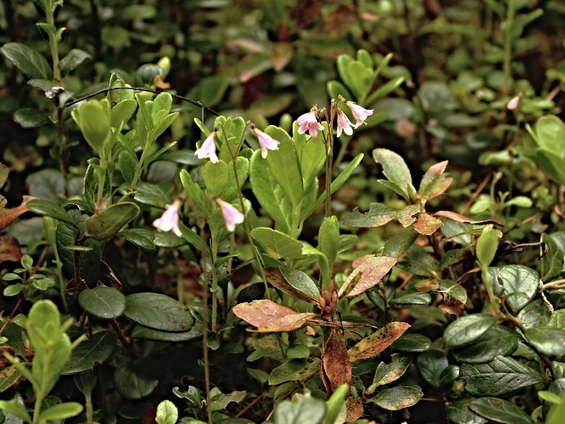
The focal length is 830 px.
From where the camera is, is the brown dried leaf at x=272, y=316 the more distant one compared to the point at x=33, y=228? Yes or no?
No
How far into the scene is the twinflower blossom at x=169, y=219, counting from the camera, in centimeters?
24.5 cm
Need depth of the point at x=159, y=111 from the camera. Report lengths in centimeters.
27.4 cm
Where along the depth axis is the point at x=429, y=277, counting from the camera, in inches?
11.6 in
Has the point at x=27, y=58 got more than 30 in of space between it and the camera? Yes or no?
No
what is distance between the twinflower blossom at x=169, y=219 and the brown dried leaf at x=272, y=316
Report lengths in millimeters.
45 mm
